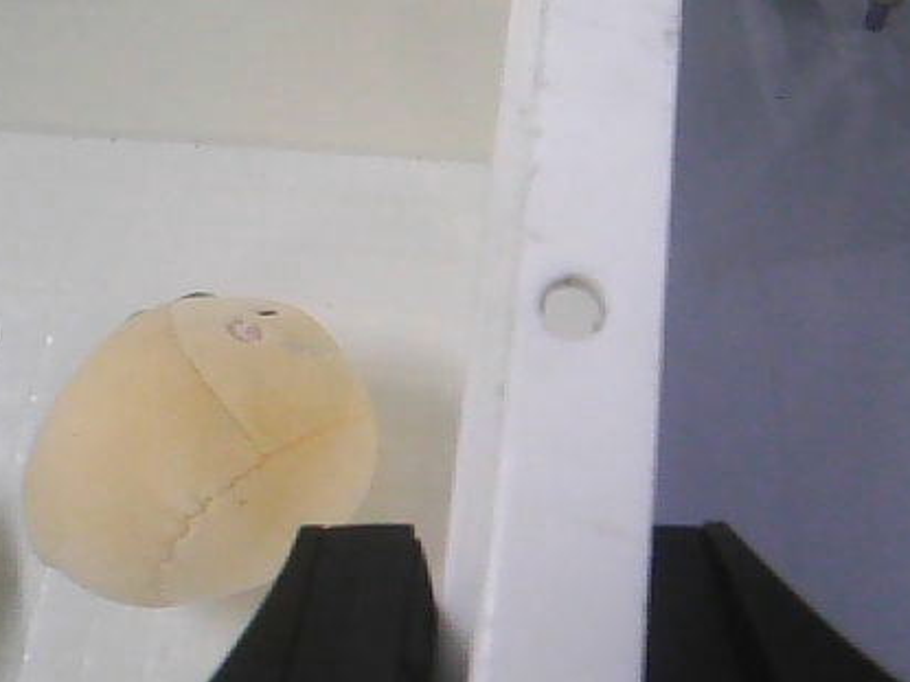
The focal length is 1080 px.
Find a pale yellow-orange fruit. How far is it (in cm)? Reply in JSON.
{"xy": [198, 455], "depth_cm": 26.6}
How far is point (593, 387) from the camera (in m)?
0.095
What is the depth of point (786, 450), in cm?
125.3
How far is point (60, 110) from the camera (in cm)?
33.5
